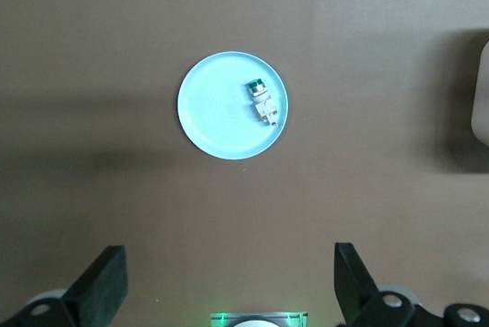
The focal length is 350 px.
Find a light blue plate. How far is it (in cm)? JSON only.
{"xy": [220, 119], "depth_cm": 60.8}
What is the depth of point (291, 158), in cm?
62.9
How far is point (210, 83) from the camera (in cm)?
59.2
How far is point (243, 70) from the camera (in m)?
0.587
